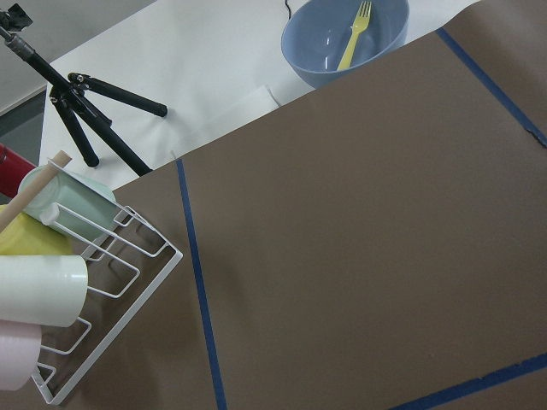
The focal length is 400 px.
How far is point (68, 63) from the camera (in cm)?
104.3
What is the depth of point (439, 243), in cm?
39.3
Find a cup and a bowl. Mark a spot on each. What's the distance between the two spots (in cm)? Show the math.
Cup: at (44, 286), depth: about 38.6 cm
Bowl: at (316, 36), depth: about 65.8 cm
Gap across the image: about 46.5 cm
Depth gap = 65.8 - 38.6 = 27.2 cm
Distance = sqrt(gap across the image^2 + depth gap^2) = sqrt(46.5^2 + 27.2^2) = 53.9 cm
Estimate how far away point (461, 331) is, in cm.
35.1
